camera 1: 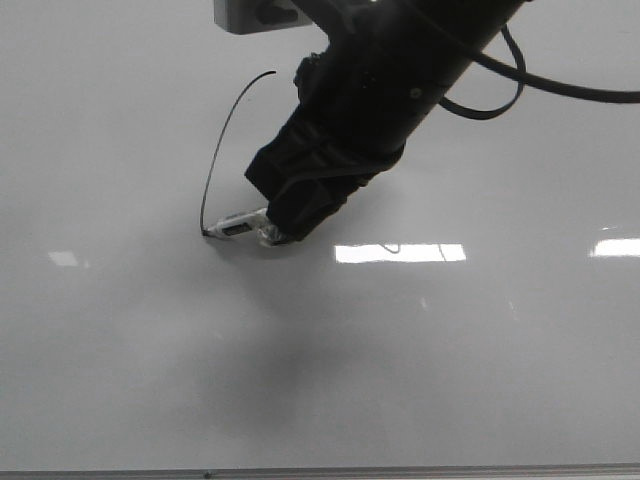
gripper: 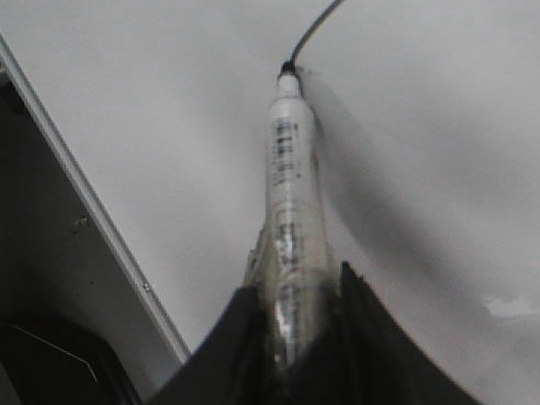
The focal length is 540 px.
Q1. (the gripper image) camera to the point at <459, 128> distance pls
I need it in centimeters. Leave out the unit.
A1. 16.1

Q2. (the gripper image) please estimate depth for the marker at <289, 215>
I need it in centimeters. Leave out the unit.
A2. 13.3

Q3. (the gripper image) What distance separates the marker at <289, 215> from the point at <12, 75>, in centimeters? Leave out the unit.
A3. 26.4

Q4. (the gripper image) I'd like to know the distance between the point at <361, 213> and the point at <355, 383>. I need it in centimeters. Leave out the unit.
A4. 11.5

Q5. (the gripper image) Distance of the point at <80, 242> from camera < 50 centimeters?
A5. No.

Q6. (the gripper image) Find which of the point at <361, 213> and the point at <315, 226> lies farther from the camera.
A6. point at <361, 213>

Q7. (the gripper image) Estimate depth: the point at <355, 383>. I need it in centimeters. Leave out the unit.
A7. 8.0

